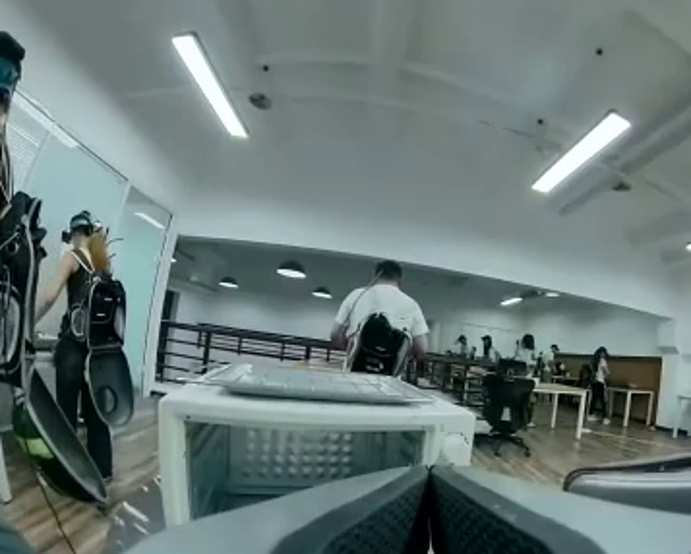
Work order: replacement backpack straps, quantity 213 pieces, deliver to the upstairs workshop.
What is the Euclidean distance between the flat grey sheet at 308,386 and pixel 591,285 (feet)? Answer in JSON. -> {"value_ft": 16.1}
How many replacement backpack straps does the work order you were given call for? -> 213 pieces
What's the depth to pixel 316,117 (feet)? Answer in JSON. -> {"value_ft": 11.6}
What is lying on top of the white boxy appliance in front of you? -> A flat grey tray-like sheet is lying on top of the appliance.
I need to know which of the flat grey sheet at 308,386 and pixel 426,214 is farther from the camera. Answer in JSON. -> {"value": "pixel 426,214"}
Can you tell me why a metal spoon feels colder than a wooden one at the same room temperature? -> Metal conducts heat away from the hand faster than wood does.
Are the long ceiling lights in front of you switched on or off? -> The long ceiling lights are switched on.
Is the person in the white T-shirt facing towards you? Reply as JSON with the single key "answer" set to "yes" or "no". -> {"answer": "no"}
